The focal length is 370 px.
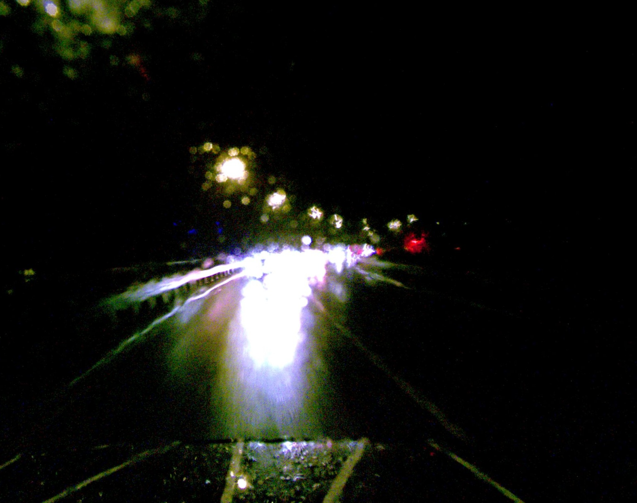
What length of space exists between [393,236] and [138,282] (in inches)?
2774

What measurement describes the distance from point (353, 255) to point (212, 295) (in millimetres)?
51689

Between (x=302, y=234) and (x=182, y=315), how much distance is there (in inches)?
2801

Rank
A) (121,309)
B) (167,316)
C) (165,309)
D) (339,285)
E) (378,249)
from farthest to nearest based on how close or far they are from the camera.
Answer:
(378,249), (339,285), (165,309), (167,316), (121,309)

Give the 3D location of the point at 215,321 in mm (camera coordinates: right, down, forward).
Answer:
(-2425, 1672, 8499)

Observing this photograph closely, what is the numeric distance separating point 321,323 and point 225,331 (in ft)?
7.42

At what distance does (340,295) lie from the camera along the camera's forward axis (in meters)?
13.7

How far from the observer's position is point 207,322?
842 cm

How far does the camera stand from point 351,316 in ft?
30.5

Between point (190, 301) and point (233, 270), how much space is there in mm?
14219

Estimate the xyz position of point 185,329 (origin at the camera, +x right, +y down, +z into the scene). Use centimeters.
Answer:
(-282, 167, 753)

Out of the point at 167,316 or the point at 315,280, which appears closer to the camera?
the point at 167,316

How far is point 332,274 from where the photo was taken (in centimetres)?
2451

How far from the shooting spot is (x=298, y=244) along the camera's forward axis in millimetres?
76491

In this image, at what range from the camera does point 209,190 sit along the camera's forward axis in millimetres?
31274

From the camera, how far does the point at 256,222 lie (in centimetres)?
7704

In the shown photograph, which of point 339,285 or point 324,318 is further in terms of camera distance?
point 339,285

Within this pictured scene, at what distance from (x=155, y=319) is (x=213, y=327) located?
1.64 meters

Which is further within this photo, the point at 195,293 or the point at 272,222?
the point at 272,222

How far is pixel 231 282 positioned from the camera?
744 inches

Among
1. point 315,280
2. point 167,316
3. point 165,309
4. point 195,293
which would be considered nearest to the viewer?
point 167,316

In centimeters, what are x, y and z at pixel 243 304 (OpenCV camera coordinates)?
(-232, 167, 1138)

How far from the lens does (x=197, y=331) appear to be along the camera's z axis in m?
7.46
